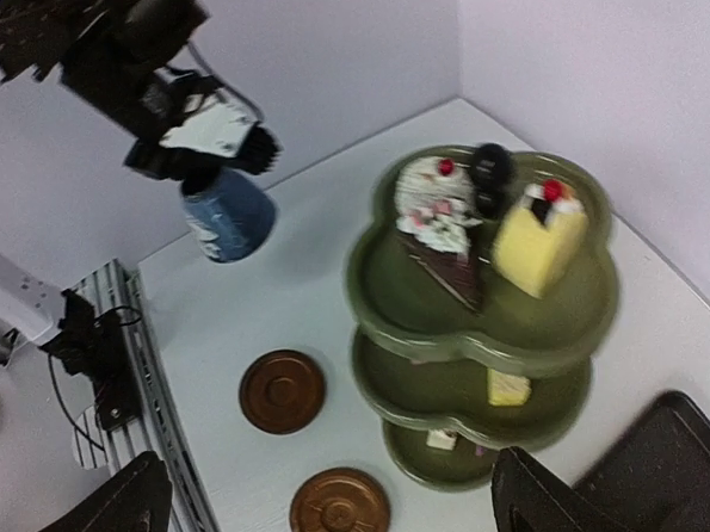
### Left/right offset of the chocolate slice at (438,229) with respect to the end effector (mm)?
64 mm right, more or less.

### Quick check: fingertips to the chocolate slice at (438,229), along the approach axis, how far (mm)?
160 mm along the approach axis.

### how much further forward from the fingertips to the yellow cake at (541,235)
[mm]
133 mm in the pointing direction.

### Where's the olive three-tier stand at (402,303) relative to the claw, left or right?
Hmm, right.

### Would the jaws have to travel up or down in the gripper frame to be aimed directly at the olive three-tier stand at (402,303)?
Move the gripper down.

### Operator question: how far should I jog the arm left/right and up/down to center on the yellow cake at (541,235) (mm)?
Shift 117 mm right and 13 mm up.

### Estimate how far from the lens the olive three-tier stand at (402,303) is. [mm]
255 mm from the camera.

